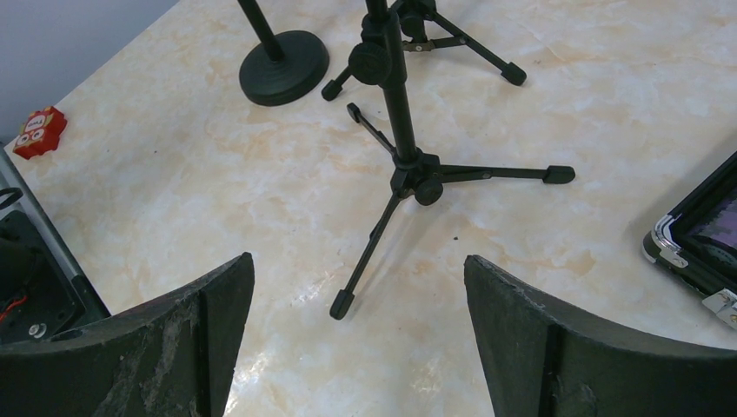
Does the tripod stand at (421, 175) lie on the left-hand or right-hand side of the gripper? Right
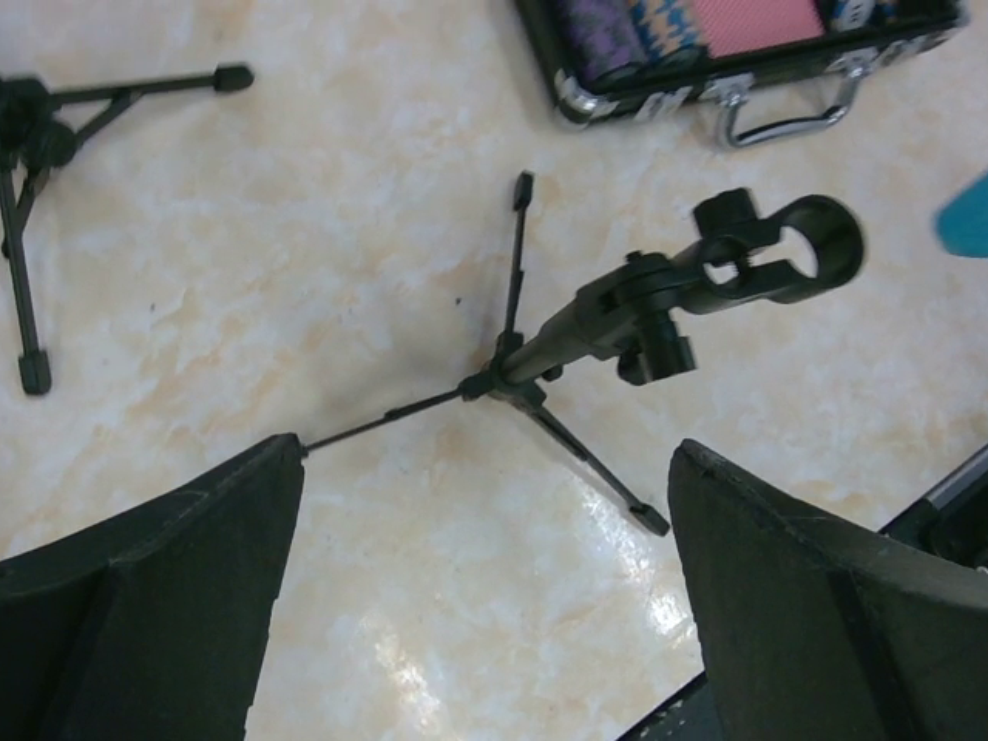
Does the tripod stand at (11, 107) lie on the left-hand or right-hand side of the gripper? Left
